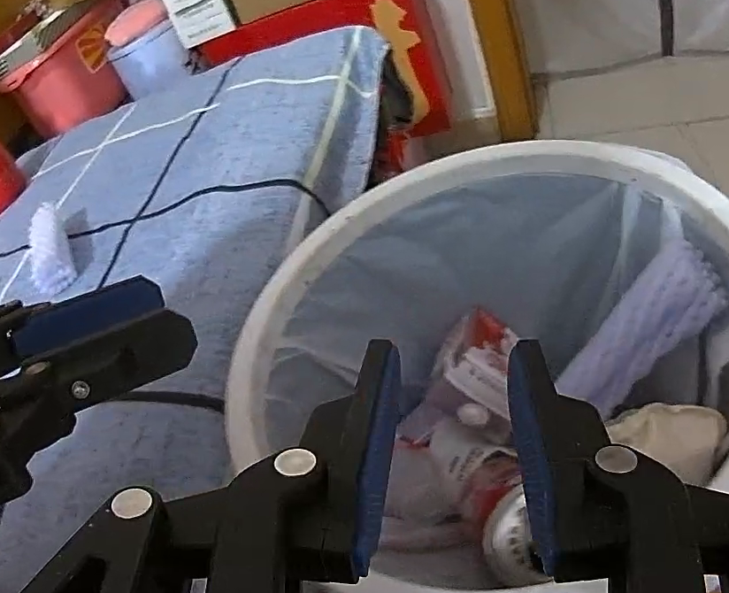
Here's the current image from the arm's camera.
farther from camera (the surface at (x=433, y=389) vs the surface at (x=155, y=317)) - The surface at (x=433, y=389).
the surface at (x=84, y=265) camera range - 0.38 metres.
distant one of the surface at (x=548, y=159), the surface at (x=211, y=219) - The surface at (x=211, y=219).
the surface at (x=542, y=302) distance from lens - 0.32 metres.
the surface at (x=564, y=63) camera range - 1.24 metres.
Euclidean distance the surface at (x=548, y=159) to the surface at (x=211, y=219) - 0.21 metres.
3D dist the surface at (x=542, y=302) to the surface at (x=433, y=389) - 0.09 metres.
